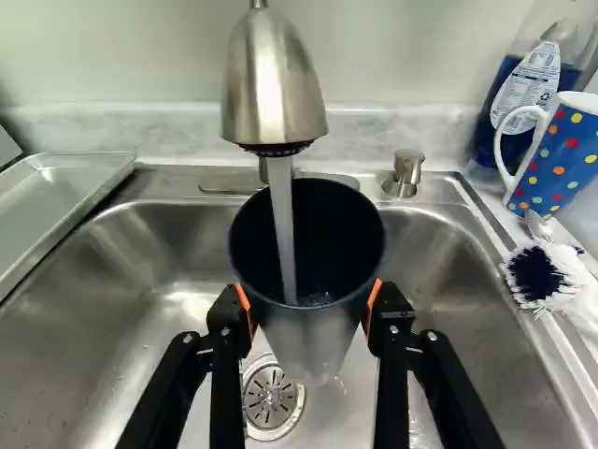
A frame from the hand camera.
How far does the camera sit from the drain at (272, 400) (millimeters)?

~360 mm.

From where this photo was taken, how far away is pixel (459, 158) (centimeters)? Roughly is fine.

~40 cm.

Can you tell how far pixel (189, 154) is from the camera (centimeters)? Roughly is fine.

~42 cm.

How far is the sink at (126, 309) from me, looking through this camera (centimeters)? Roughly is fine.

~37 cm.

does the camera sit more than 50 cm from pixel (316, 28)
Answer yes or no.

No.

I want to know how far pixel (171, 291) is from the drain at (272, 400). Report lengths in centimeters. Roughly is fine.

~27 cm.

